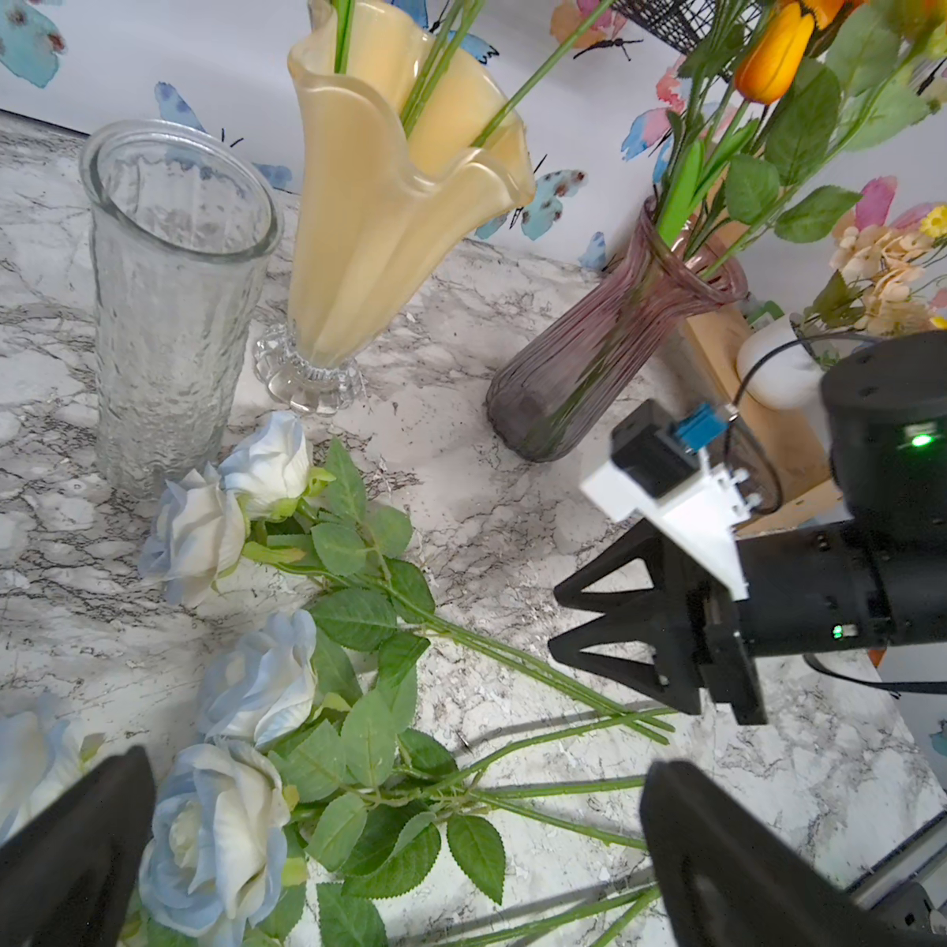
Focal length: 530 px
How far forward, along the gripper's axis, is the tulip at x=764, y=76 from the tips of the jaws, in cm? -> 34.5cm
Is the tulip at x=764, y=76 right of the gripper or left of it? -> right
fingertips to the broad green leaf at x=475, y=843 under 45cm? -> yep
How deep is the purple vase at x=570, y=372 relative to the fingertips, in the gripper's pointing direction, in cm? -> 35.9cm
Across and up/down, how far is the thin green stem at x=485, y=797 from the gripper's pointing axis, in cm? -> right by 5.7cm / down by 22.9cm
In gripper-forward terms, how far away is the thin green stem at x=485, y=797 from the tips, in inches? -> 6.0in
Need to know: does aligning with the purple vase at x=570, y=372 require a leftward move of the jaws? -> nope
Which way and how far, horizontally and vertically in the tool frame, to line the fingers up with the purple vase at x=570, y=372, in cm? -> right by 14.2cm / down by 3.2cm
